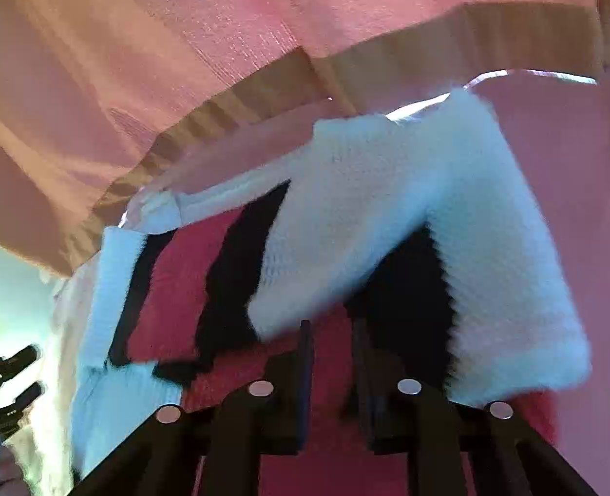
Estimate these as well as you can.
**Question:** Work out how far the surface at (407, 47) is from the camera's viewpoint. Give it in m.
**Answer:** Looks like 0.184 m.

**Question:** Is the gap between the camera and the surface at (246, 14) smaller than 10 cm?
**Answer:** no

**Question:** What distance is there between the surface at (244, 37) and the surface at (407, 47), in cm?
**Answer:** Estimated: 15.7 cm.

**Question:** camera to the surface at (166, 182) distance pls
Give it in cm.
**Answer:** That's 41.2 cm.

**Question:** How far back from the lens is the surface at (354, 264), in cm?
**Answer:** The camera is 15.3 cm from the surface at (354, 264).

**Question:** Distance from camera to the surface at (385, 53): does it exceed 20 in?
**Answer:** no

